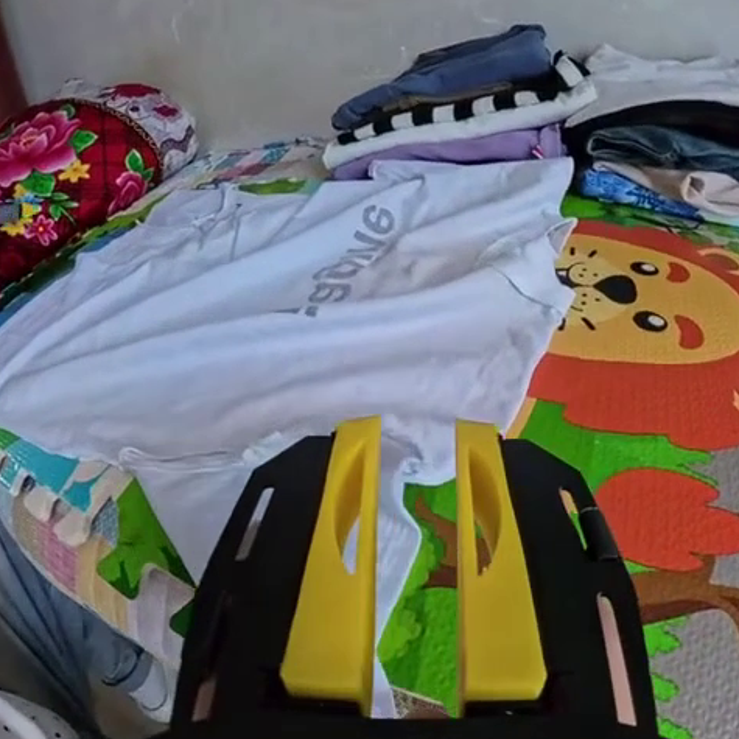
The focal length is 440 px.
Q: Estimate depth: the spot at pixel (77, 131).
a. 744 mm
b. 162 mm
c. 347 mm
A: a
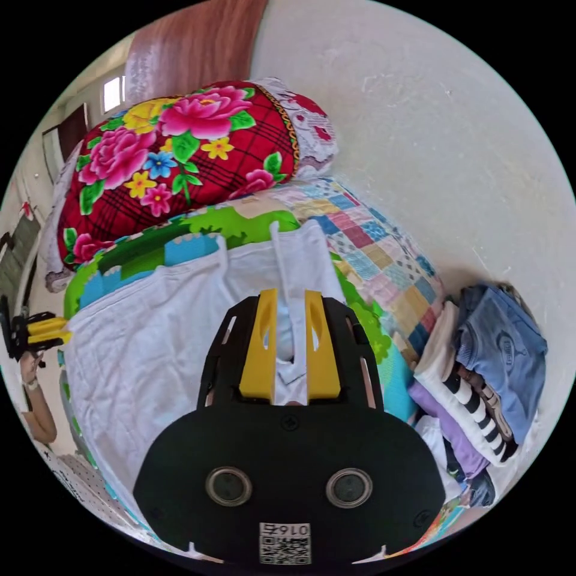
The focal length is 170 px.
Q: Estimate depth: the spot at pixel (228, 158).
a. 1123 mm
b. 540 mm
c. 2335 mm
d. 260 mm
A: d
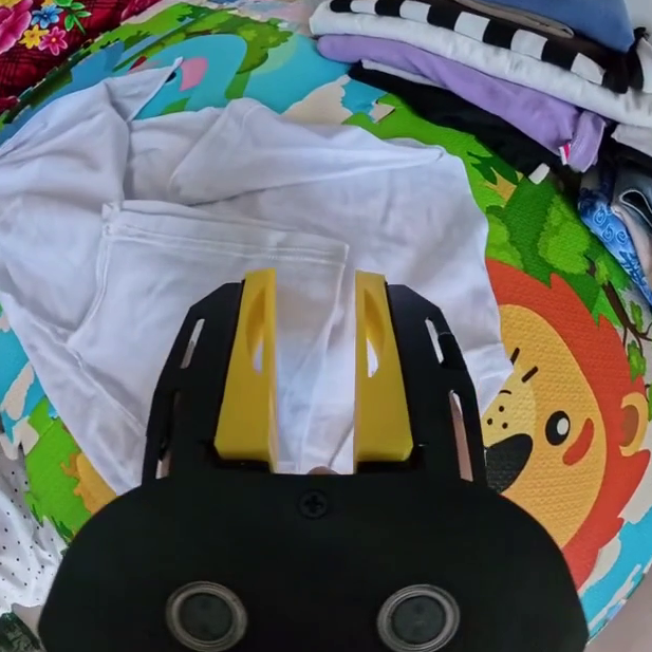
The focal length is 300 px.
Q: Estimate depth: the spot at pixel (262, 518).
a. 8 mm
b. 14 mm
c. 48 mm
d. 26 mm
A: c
